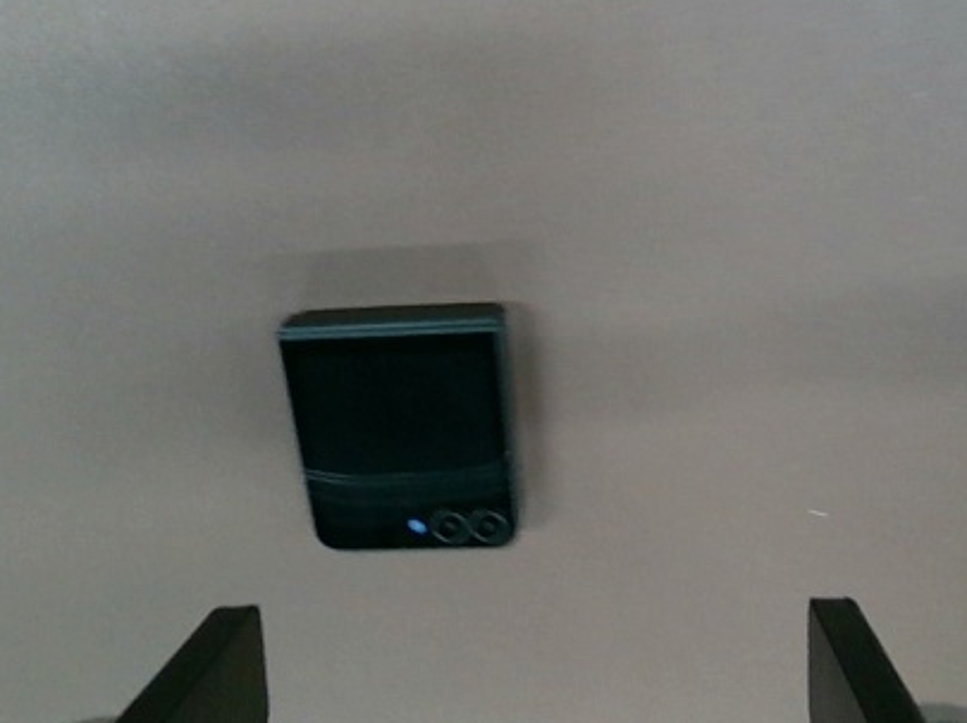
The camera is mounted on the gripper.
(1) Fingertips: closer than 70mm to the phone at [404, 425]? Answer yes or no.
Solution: No.
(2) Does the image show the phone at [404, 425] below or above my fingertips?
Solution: Above.
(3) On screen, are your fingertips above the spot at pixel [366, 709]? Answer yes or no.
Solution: Yes.
